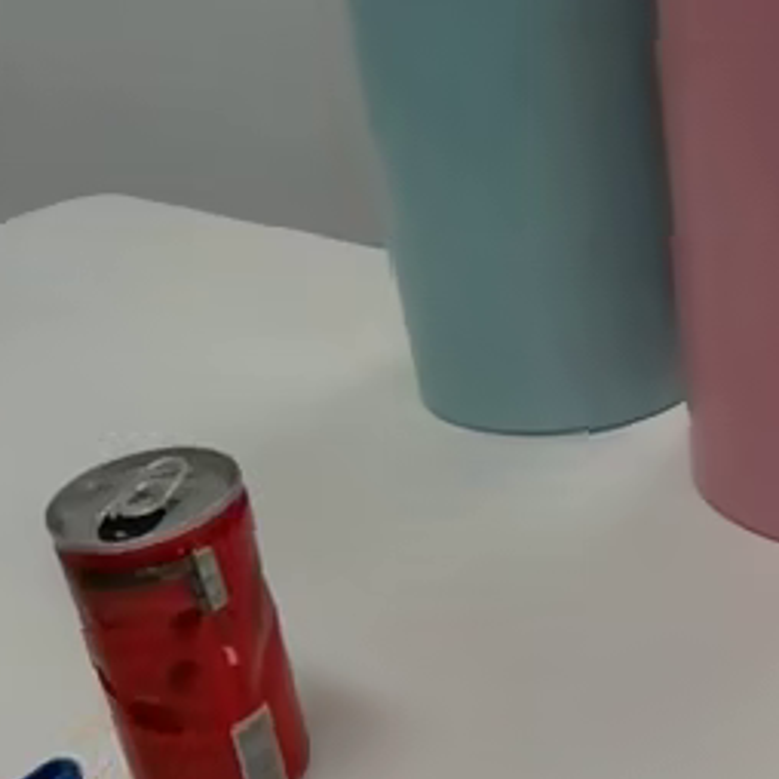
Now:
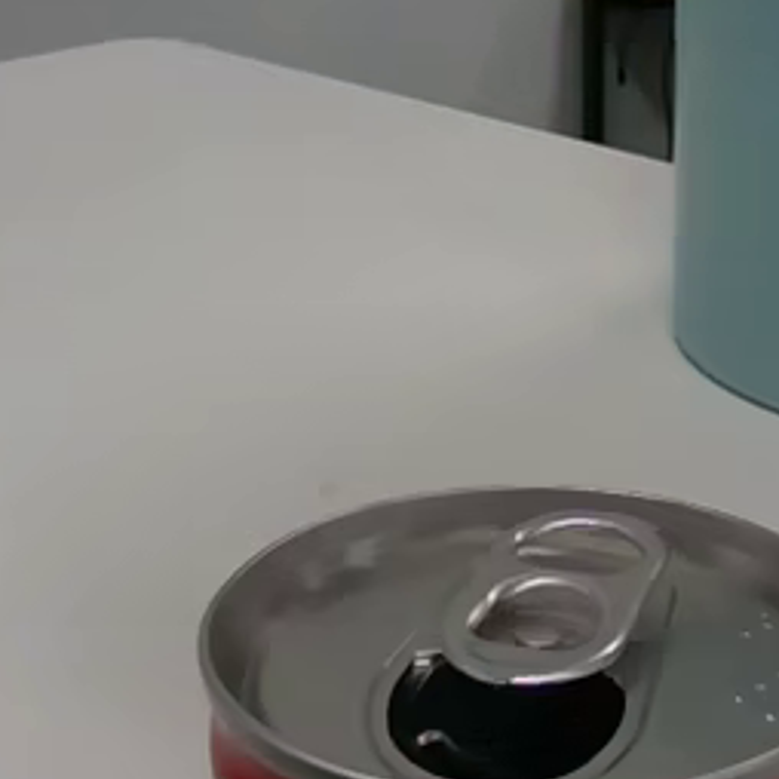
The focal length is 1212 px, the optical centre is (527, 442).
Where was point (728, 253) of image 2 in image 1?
[422, 335]
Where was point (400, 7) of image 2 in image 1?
[331, 124]
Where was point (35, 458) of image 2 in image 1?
[27, 490]
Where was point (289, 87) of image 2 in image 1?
[205, 228]
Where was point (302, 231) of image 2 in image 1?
[199, 339]
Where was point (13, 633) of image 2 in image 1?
[18, 574]
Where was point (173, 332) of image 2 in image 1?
[110, 412]
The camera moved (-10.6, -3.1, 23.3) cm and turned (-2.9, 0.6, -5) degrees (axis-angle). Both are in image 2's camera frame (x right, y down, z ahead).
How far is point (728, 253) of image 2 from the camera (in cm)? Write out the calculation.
Match in image 1: (422, 335)
Lens distortion: small
Without the rotation = (422, 335) rotated by (2.9, -0.6, 5) degrees = (421, 263)
Parallax in x = 421 - 728 = -307 px
Pixels from centre = 421 - 527 = -106 px
Depth = (focal length * move right - pixels from centre * move ahead) / parallax = (1212 * (-10.6) - (-106) * 23.3) / (-307) = (-12847.2 - (-2469.8)) / (-307) = -10377.4 / (-307) = 33.8 cm
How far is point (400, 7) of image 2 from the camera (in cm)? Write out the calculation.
Match in image 1: (331, 124)
Lens distortion: small
Without the rotation = (331, 124) rotated by (2.9, -0.6, 5) degrees = (347, 40)
Parallax in x = 347 - 400 = -53 px
Pixels from centre = 347 - 527 = -180 px
Depth = (focal length * move right - pixels from centre * move ahead) / parallax = (1212 * (-10.6) - (-180) * 23.3) / (-53) = (-12847.2 - (-4194)) / (-53) = -8653.2 / (-53) = 163.3 cm
